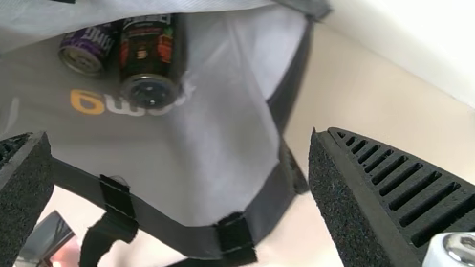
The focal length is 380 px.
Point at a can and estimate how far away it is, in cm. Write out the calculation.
Location: (153, 42)
Endpoints: (119, 61), (184, 61)
Size in the image = 184 - 119 = 65 px
True size ≈ 7.1 cm
Distance from the camera = focal length × true size / size in the image = 380 × 7.1 / 65 = 41.5 cm
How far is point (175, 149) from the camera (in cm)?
38.8
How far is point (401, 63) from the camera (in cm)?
42.1
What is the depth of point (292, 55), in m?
0.20
